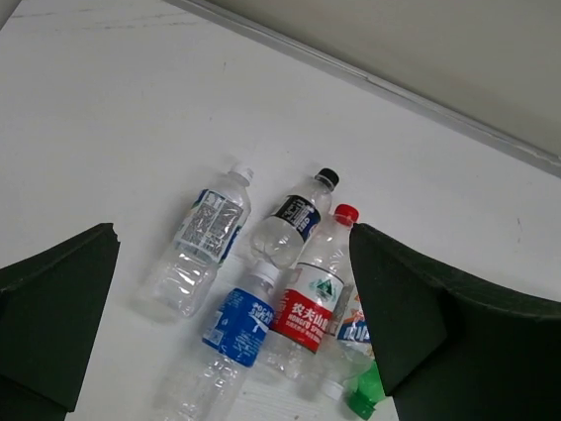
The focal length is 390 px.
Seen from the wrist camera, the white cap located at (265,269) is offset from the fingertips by 1.1in to the right.
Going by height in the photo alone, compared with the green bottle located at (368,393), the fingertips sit higher.
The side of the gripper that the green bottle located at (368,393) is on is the right.
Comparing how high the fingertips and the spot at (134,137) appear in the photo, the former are lower.
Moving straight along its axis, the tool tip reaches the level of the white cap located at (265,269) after 5.4in.
